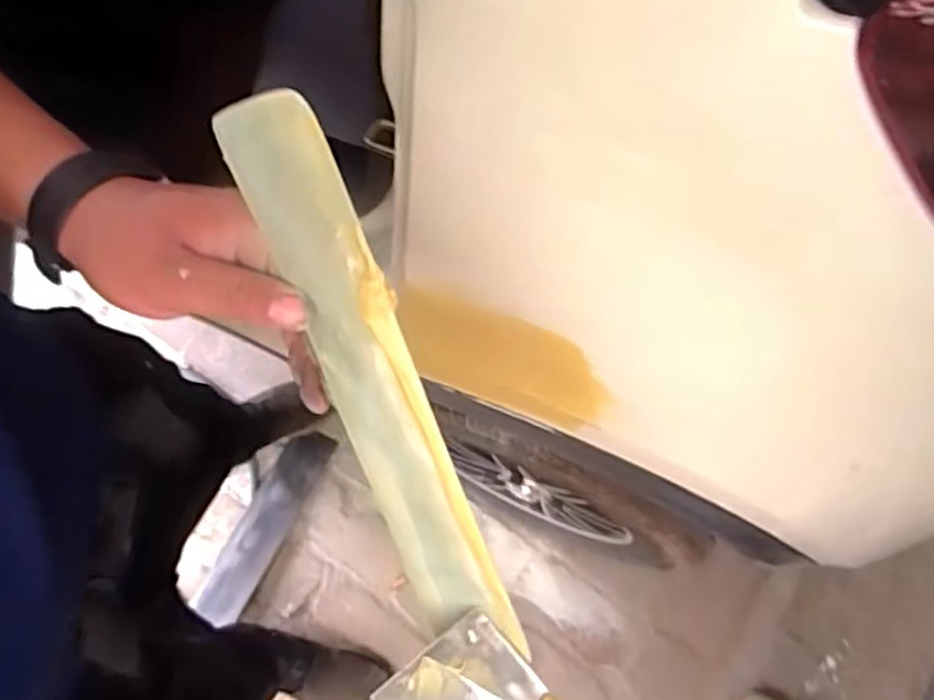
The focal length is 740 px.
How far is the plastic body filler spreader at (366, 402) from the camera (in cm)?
36.1
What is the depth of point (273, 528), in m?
1.396
